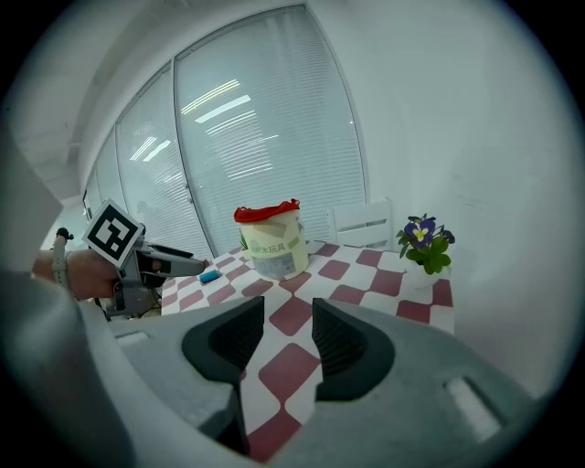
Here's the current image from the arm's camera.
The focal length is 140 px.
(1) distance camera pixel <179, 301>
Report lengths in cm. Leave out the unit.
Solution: 34.3
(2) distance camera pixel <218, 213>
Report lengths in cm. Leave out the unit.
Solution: 86.7
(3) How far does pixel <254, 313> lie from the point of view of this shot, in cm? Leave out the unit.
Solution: 9.1
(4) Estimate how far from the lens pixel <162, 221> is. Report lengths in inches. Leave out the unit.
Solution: 37.1
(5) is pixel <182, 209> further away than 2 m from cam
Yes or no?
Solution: No.
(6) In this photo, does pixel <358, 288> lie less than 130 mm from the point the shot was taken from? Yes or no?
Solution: No.
